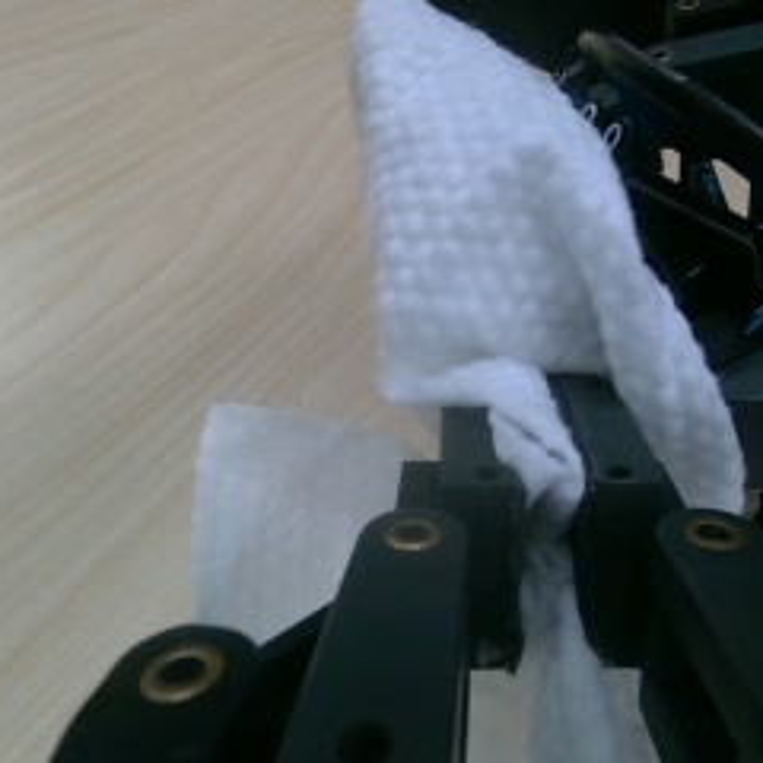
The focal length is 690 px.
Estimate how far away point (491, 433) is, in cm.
9.2
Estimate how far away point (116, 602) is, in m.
0.17
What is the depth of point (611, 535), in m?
0.08
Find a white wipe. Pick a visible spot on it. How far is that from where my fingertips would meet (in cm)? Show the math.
Where the fingertips would meet: pixel (517, 427), depth ≈ 11.4 cm
White wipe: pixel (500, 240), depth ≈ 9.9 cm
Ahead = object depth - fingertip depth = 9.9 - 11.4 = -1.5 cm
Right of the fingertips ≈ -0.4 cm
Down from the fingertips ≈ -2.8 cm
Straight-line distance = sqrt(ahead^2 + right^2 + down^2) = sqrt((-1.5)^2 + (-0.4)^2 + (-2.8)^2) = 3.2 cm
